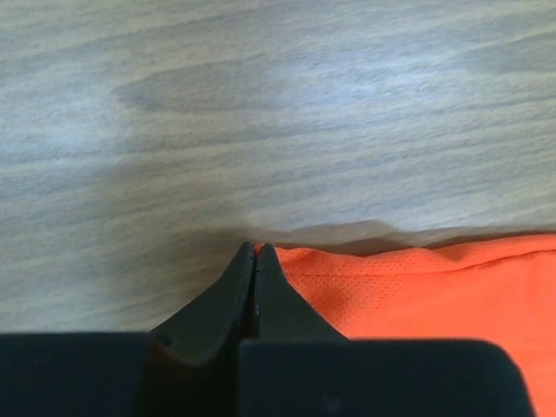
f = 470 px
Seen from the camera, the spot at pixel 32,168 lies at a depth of 13.9 centimeters.
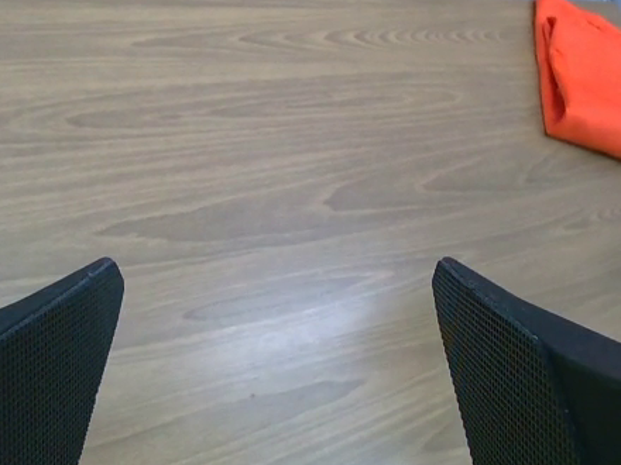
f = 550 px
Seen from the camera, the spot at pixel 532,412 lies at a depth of 9.1 centimeters.
